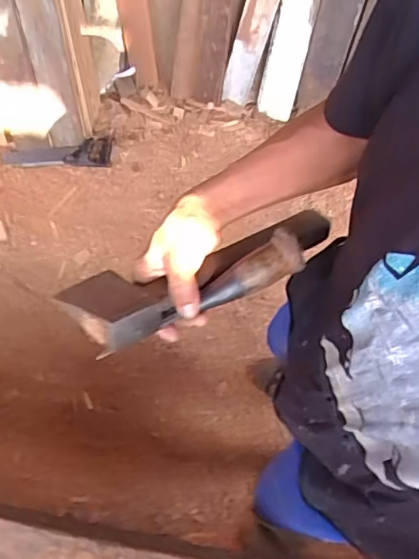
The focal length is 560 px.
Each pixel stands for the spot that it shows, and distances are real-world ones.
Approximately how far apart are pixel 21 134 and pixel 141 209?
0.447 m

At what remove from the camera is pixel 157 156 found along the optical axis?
159.2cm

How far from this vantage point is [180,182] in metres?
1.516

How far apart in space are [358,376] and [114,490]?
107.0 cm

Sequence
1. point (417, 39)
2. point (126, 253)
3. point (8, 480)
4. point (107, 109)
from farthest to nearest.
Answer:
point (107, 109)
point (126, 253)
point (8, 480)
point (417, 39)

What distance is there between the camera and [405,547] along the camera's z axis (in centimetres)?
58.1

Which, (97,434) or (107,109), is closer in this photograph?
(97,434)

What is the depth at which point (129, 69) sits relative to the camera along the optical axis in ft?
5.568

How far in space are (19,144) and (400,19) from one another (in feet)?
4.963

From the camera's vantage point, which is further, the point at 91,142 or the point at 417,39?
the point at 91,142

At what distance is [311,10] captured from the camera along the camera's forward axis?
4.817 feet

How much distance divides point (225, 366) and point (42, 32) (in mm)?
954

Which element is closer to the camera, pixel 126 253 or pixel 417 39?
pixel 417 39

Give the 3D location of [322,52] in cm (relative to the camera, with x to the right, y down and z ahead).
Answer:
(30.9, -62.1, 149.3)

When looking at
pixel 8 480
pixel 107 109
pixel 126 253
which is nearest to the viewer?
pixel 8 480

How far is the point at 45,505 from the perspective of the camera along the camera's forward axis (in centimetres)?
134.4

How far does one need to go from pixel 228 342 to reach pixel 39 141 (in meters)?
0.815

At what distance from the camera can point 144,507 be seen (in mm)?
1345

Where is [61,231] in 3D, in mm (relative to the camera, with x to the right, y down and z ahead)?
(-411, -134, 1530)

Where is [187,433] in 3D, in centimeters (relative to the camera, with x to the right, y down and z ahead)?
(-5.5, 38.0, 139.5)

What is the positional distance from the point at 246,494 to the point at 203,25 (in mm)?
1199

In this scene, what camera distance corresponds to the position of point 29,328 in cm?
149.4

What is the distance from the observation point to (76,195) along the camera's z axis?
5.093 feet
